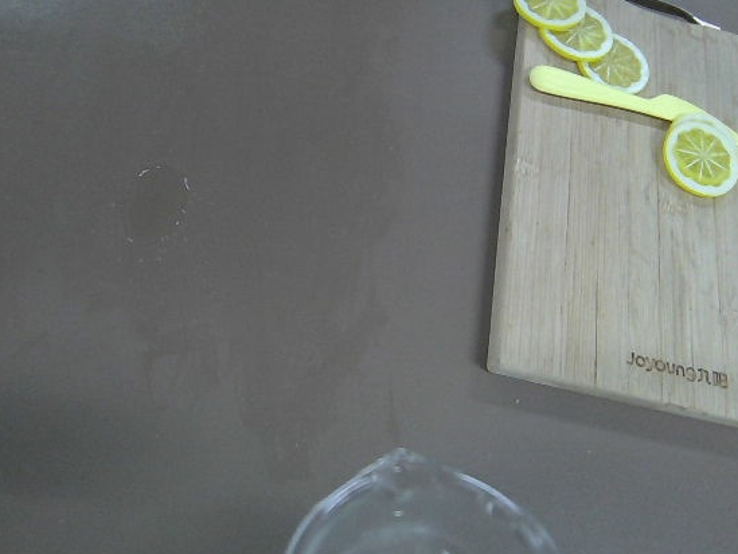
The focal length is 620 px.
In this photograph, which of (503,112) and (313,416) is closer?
(313,416)

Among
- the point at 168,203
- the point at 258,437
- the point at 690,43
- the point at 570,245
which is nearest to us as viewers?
the point at 258,437

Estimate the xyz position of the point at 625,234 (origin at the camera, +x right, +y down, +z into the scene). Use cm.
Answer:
(17.5, -2.9, 43.0)

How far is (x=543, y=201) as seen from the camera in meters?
0.425

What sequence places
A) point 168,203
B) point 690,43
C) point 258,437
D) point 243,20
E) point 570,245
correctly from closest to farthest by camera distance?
point 258,437
point 168,203
point 570,245
point 243,20
point 690,43

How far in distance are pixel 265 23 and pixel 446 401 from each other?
0.295 meters

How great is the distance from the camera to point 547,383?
1.273ft

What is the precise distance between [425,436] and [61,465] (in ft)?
0.655

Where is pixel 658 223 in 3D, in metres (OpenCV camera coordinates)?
(0.201, -0.037, 0.439)

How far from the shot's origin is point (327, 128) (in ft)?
1.404

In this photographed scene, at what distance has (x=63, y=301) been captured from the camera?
1.144ft

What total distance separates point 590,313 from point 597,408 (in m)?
0.060

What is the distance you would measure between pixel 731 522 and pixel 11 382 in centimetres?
43.2

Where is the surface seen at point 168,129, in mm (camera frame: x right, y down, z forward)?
(-130, -96, 401)

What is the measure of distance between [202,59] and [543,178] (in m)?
0.249

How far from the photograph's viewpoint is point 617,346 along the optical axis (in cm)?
39.7

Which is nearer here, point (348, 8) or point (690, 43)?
point (348, 8)

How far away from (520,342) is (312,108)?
0.692ft

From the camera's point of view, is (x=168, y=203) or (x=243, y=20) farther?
(x=243, y=20)

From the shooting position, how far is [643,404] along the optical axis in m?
0.395

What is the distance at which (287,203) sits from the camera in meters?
0.401

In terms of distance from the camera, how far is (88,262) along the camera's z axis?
0.359 meters

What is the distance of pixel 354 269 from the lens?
395 mm
